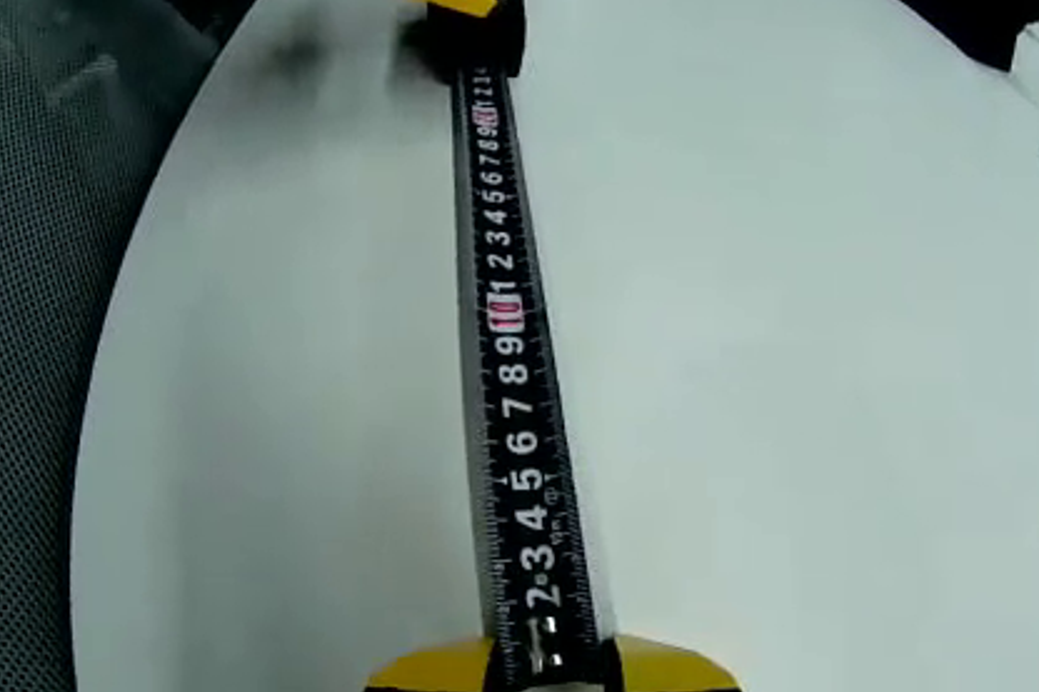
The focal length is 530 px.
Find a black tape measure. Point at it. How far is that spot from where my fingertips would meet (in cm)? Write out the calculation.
Where the fingertips would meet: pixel (551, 634), depth ≈ 12.5 cm
Black tape measure: pixel (525, 500), depth ≈ 13.0 cm
Ahead = object depth − fingertip depth = 13.0 − 12.5 = 0.5 cm
Right of the fingertips ≈ -0.6 cm
Down from the fingertips ≈ -3.5 cm
Total distance = √(ahead² + right² + down²) = √(0.5² + (-0.6)² + (-3.5)²) = 3.6 cm
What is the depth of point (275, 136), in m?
0.212
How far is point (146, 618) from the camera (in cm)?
12.6
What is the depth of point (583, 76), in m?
0.221
